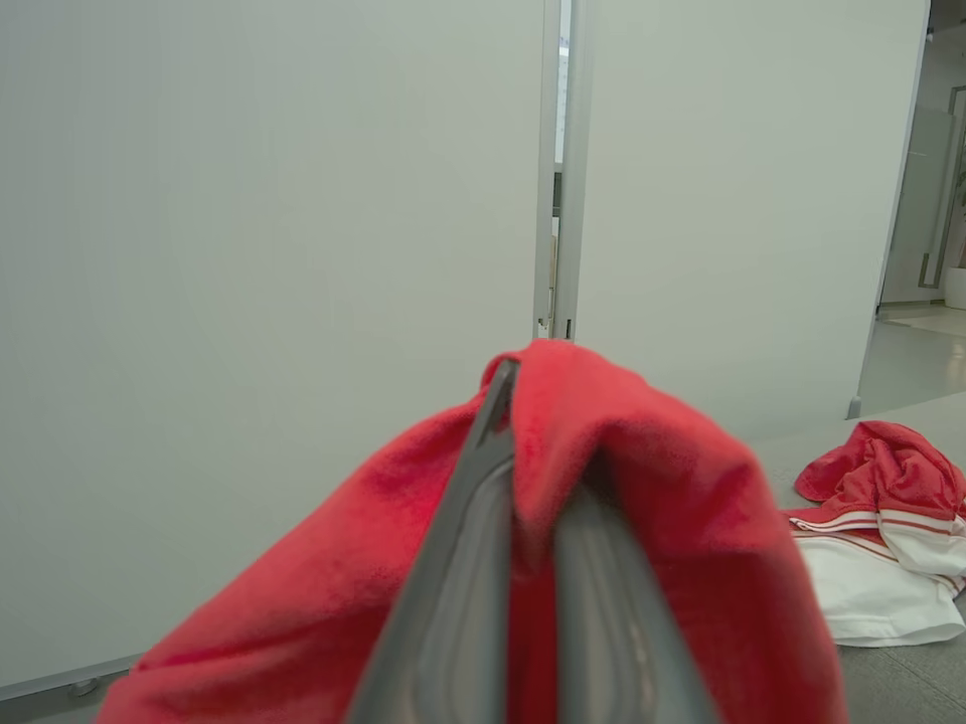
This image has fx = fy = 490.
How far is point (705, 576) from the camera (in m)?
0.072
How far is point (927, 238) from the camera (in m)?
4.283
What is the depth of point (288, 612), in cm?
7.3
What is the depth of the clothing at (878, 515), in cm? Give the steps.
Real size: about 19.9 cm
Opposite edges: (843, 445), (940, 639)
Size in pixels = sqrt((940 - 843)^2 + (639 - 445)^2) = 217 px
Distance = focal length * real size / size in pixels = 490 * 19.9 / 217 = 44.9 cm
